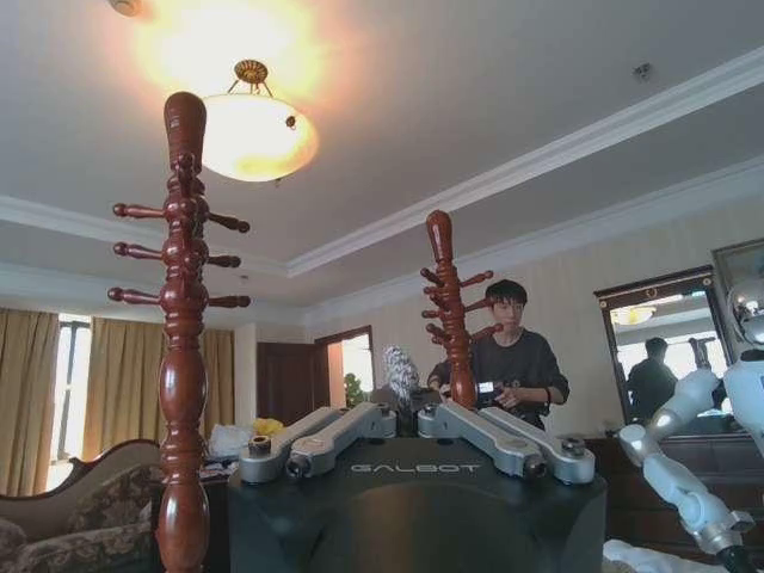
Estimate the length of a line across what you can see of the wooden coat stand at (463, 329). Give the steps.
Real size ≈ 63.5 cm
Opposite edges: (442, 211), (476, 400)
Apparent size = sqrt((476 - 442)^2 + (400 - 211)^2) = 192 px
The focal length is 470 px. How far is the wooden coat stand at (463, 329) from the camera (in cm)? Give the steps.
Depth = focal length * real size / apparent size = 470 * 63.5 / 192 = 155.4 cm
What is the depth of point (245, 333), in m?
5.384
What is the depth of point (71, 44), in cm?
185.9
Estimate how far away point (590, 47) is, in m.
2.091
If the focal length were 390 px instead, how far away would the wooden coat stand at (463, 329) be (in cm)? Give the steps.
Depth = focal length * real size / apparent size = 390 * 63.5 / 192 = 129.0 cm
